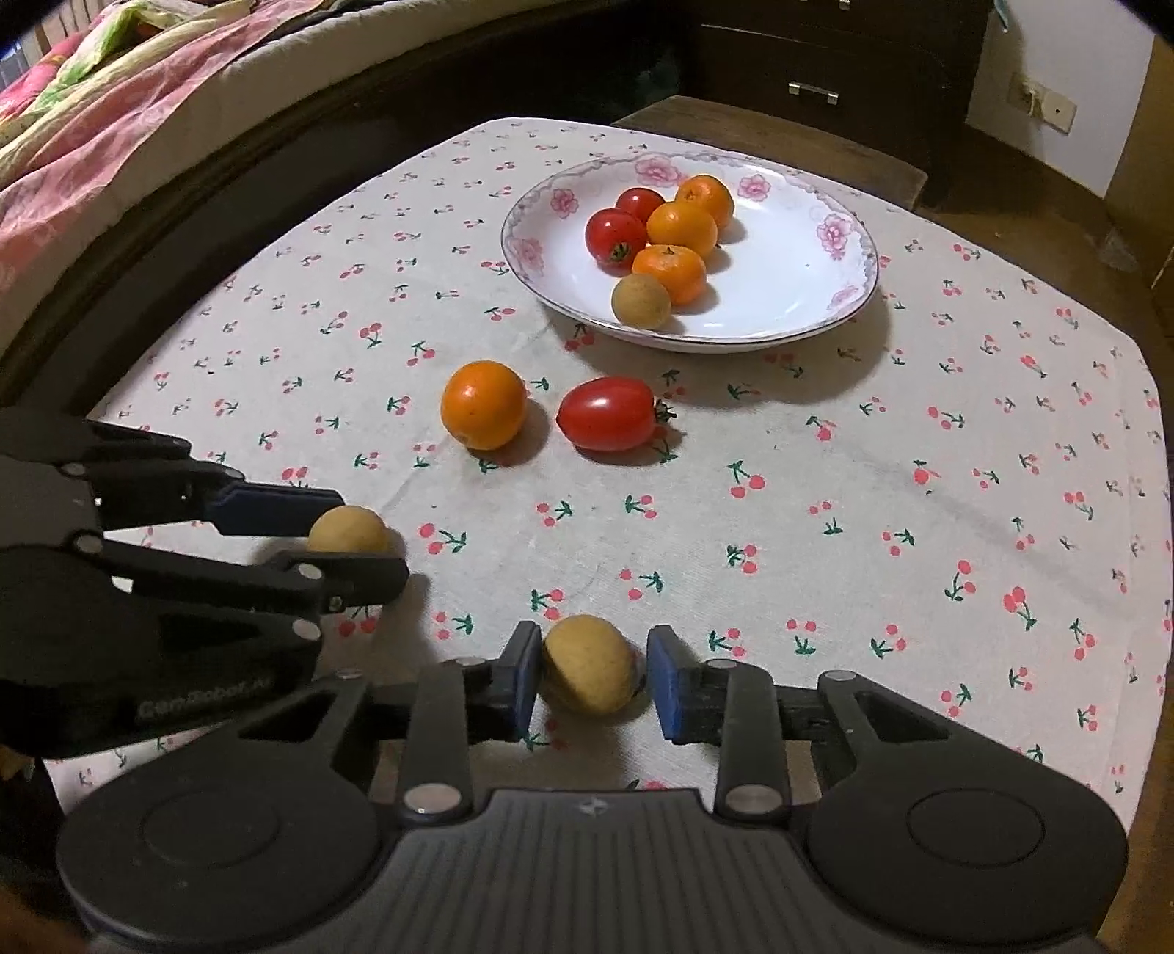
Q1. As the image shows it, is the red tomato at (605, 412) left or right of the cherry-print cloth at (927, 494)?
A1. left

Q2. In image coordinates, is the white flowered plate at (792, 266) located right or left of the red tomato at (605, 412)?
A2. right

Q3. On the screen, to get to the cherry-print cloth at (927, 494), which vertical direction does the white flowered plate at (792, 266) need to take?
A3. down

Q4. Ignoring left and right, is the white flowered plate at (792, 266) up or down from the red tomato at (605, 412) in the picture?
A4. up

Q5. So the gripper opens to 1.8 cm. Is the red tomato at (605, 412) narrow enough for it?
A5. no

